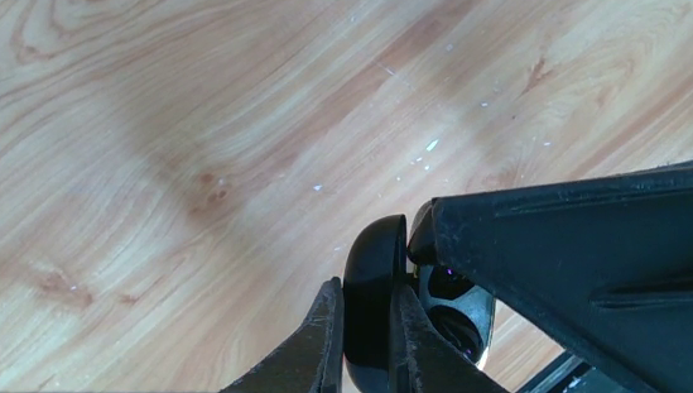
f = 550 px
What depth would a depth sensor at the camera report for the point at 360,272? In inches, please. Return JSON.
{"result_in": 5.4}

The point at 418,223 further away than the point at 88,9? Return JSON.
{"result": false}

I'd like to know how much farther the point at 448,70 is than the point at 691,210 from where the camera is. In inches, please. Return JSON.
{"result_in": 7.9}

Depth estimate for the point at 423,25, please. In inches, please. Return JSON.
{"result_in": 11.4}

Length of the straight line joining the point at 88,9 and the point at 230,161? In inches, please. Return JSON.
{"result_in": 3.5}

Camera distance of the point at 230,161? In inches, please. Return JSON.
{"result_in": 11.2}

